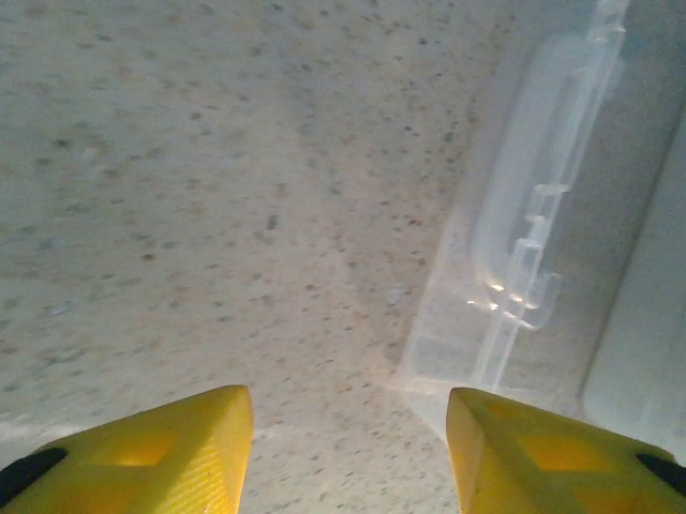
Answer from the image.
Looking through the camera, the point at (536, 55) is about 19 cm away.
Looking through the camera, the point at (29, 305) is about 11 cm away.
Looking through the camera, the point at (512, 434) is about 7 cm away.
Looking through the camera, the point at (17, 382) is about 12 cm away.
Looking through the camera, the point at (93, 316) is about 12 cm away.
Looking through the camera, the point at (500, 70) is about 18 cm away.
